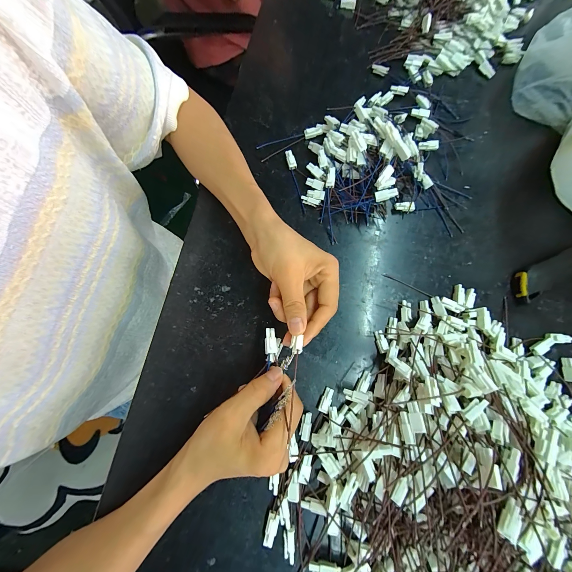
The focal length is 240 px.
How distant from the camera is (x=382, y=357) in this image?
0.272m

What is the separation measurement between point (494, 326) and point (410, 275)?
0.104m

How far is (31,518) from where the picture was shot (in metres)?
0.446

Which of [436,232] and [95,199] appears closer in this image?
[95,199]

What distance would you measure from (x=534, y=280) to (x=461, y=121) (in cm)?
25.3

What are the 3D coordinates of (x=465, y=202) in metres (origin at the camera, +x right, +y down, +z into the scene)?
(0.241, -0.112, 0.328)

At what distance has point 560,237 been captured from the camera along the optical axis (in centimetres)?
30.7

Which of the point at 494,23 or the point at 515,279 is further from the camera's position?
the point at 494,23

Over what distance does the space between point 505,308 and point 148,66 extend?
47.9 centimetres

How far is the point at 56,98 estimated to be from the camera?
0.619ft

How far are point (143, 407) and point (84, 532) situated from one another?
0.101 metres

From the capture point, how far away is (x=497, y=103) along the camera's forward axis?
1.249 feet

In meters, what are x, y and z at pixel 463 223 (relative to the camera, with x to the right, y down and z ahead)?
(0.234, -0.082, 0.322)

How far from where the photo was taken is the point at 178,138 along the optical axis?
30.1 centimetres

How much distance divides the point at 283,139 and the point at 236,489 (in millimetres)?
429

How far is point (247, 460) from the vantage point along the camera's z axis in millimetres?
183

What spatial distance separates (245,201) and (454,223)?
272 mm

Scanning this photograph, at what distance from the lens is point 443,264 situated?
0.308m

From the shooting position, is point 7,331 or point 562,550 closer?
point 7,331

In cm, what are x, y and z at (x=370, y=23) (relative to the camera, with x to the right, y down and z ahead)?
(14.4, -44.5, 41.4)

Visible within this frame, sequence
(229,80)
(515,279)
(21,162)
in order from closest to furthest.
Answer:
(21,162)
(515,279)
(229,80)

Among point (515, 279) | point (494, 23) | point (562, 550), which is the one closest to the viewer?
point (562, 550)

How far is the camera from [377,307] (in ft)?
0.956
